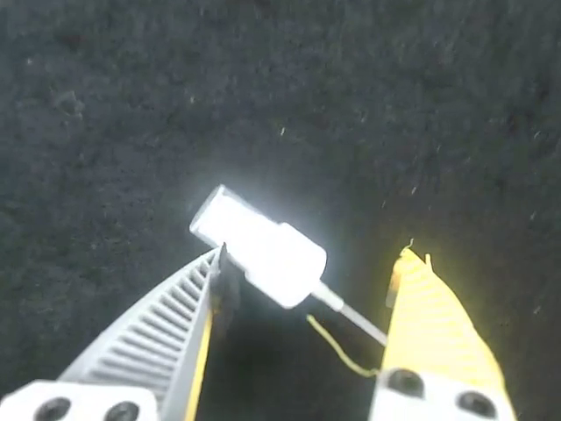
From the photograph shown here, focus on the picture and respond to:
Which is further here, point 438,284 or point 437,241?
point 437,241

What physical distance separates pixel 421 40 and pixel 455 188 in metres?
0.056

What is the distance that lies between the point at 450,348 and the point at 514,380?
0.116 meters

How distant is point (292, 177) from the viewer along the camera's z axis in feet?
0.457

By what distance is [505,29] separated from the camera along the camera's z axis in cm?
14.8

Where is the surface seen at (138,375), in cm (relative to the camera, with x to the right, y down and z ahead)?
(-2.7, 3.5, 8.2)

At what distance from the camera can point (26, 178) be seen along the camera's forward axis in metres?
0.122

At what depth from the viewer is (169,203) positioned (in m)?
0.132

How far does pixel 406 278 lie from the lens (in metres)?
0.118

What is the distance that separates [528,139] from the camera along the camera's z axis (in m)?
0.157

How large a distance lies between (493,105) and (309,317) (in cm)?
10.6

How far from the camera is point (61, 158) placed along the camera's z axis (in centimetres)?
12.4

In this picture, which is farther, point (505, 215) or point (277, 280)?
point (505, 215)

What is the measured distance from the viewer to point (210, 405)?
0.477 feet

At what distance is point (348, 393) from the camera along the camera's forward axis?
0.157m

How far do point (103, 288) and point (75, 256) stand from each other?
0.014m

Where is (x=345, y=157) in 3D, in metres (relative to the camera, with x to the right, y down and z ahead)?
(0.027, -0.017, 0.142)

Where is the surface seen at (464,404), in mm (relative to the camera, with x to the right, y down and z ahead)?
(36, 37, 74)

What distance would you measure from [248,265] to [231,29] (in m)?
0.075

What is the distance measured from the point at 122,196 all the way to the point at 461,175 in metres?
0.124

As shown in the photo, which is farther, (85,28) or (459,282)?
(459,282)
